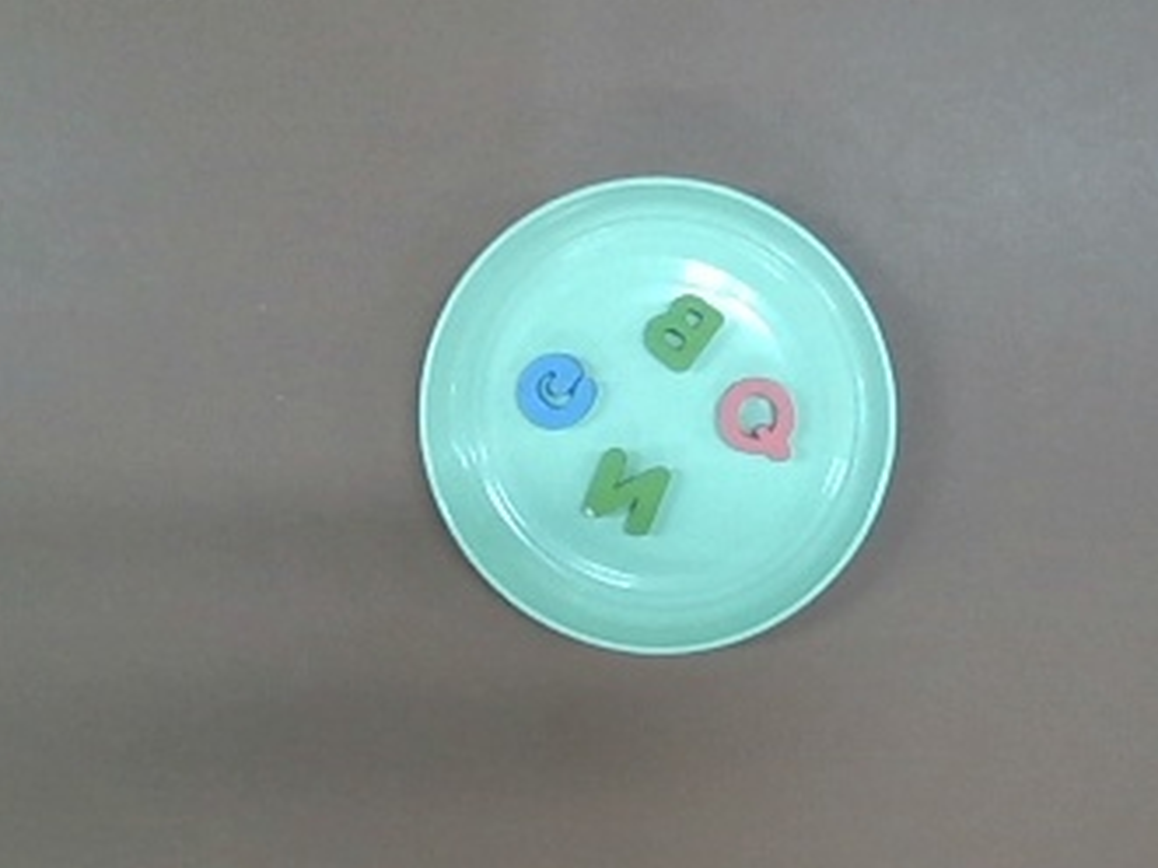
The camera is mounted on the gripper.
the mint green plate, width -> Approximately 19.7 cm.
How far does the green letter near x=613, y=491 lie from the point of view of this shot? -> Approximately 58.6 cm.
